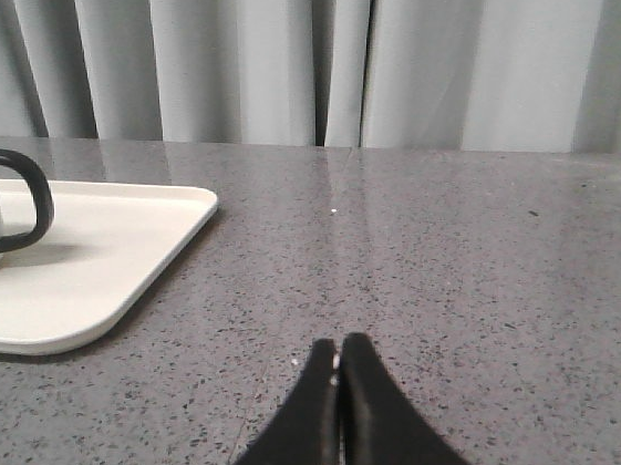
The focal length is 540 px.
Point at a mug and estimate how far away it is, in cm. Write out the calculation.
Position in the image: (43, 203)
Edge pixels: (19, 153), (19, 248)
Apparent size = 248 - 153 = 95 px
True size ~ 6.2 cm
Depth = focal length * true size / apparent size = 540 * 6.2 / 95 = 35.2 cm
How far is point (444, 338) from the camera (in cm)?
28.5
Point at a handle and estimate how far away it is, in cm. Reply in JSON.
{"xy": [16, 161], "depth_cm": 32.6}
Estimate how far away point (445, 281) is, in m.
0.342
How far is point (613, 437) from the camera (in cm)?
22.3
